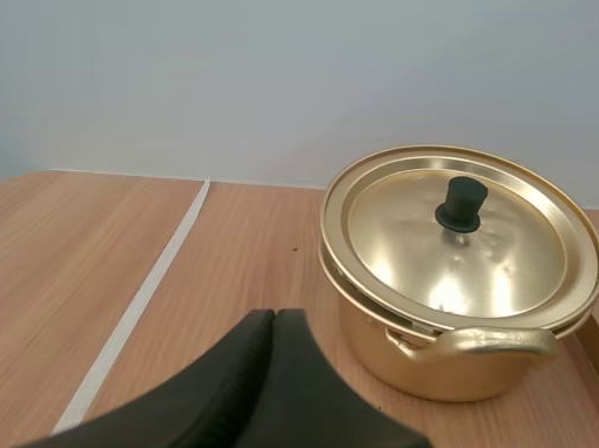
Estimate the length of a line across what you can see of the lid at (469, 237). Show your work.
True size ~ 16.8 cm
Endpoints: (323, 237), (598, 237)
Size in pixels = 598 - 323 = 275 px
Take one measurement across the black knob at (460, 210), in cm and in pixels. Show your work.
True size ~ 3.2 cm
Endpoints: (452, 229), (475, 179)
Size in pixels = sqrt((475 - 452)**2 + (229 - 179)**2) = 55 px
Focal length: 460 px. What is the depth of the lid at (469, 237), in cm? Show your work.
Distance = focal length * true size / size in pixels = 460 * 16.8 / 275 = 28.1 cm
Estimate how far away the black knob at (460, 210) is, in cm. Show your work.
Distance = focal length * true size / size in pixels = 460 * 3.2 / 55 = 26.8 cm
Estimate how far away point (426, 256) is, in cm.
26.0
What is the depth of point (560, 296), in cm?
24.8
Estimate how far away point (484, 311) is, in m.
0.235
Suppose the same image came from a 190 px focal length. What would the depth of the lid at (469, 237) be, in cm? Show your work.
Distance = focal length * true size / size in pixels = 190 * 16.8 / 275 = 11.6 cm
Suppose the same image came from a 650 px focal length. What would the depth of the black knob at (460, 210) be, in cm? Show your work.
Distance = focal length * true size / size in pixels = 650 * 3.2 / 55 = 37.8 cm
